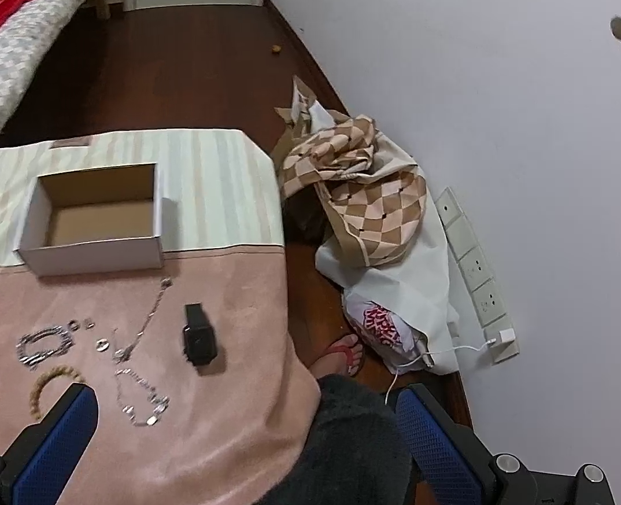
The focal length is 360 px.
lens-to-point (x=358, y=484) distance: 28 cm
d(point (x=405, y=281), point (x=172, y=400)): 62 cm
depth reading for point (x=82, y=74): 128 cm
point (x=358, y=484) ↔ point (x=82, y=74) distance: 183 cm
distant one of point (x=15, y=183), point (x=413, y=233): Point (x=413, y=233)
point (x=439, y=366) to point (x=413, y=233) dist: 32 cm
